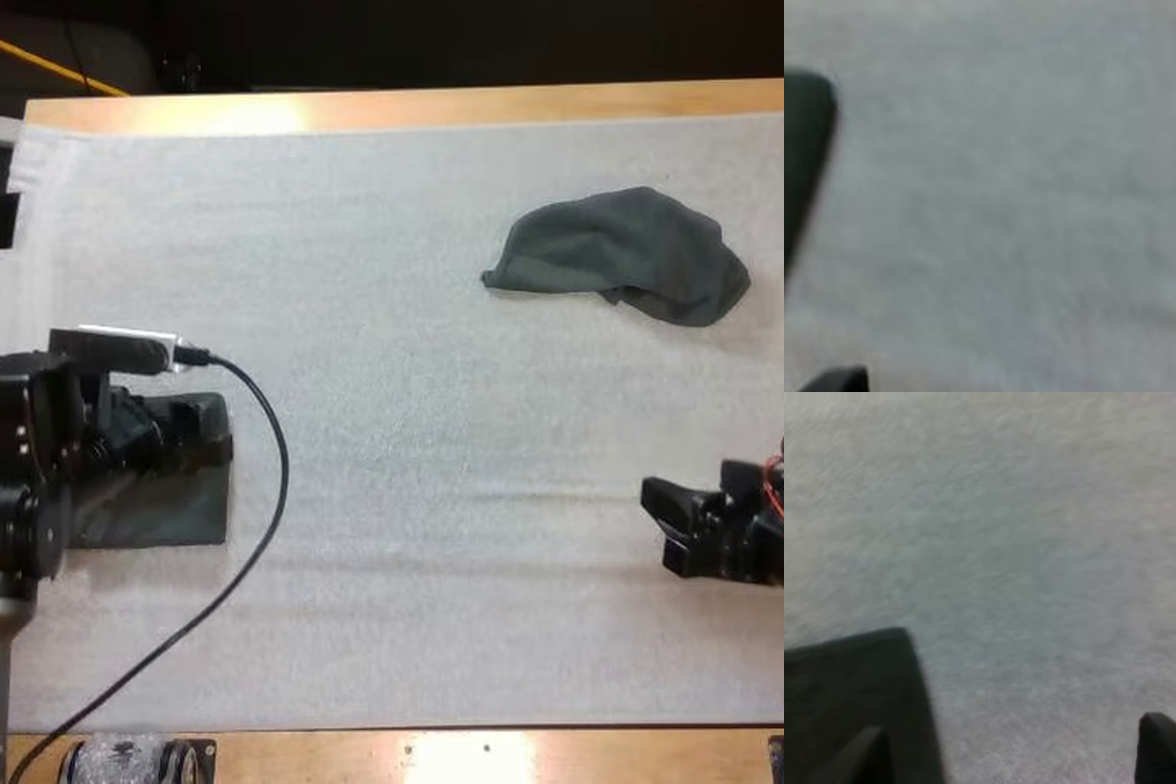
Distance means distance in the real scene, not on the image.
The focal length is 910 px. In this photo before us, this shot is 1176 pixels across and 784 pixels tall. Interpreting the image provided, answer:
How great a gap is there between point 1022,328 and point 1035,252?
1.47 inches

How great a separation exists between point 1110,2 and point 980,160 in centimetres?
10.6

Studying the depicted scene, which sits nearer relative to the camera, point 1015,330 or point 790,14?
point 1015,330

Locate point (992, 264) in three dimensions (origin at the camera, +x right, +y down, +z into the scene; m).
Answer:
(0.006, 0.034, 0.444)

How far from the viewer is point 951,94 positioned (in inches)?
19.53

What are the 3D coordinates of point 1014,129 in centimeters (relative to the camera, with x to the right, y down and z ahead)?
(1.8, -3.5, 46.7)

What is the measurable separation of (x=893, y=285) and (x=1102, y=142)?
13.0 centimetres

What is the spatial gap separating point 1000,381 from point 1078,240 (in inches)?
2.94

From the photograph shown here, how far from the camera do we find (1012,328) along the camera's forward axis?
0.43 m

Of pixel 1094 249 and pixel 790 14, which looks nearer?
pixel 1094 249

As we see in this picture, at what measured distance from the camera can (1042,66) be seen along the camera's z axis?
47.4 cm

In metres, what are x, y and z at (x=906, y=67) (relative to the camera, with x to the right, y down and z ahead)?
(-0.041, -0.072, 0.520)

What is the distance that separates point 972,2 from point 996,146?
0.314ft

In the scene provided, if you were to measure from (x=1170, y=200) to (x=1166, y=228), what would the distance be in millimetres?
14

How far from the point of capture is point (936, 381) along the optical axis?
1.437ft

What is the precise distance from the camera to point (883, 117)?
51.5 cm

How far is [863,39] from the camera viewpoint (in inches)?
21.43

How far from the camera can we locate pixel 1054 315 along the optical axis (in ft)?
1.37

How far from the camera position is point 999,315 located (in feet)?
1.42

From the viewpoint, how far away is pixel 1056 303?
419 millimetres
